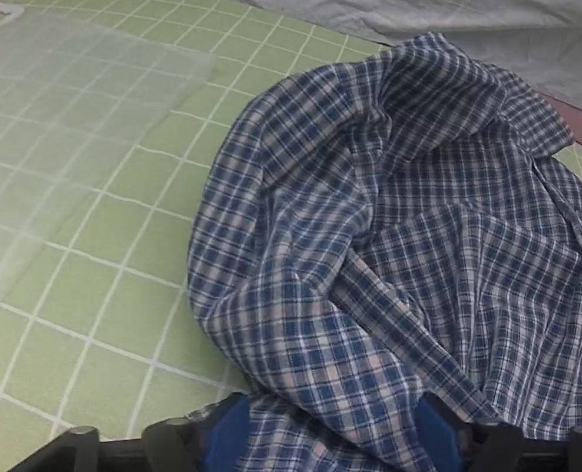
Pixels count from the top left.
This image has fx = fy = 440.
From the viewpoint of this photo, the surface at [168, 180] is 28 cm away.
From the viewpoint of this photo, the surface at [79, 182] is 26 cm away.
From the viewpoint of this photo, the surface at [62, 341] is 20 cm away.
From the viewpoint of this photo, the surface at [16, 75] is 32 cm away.
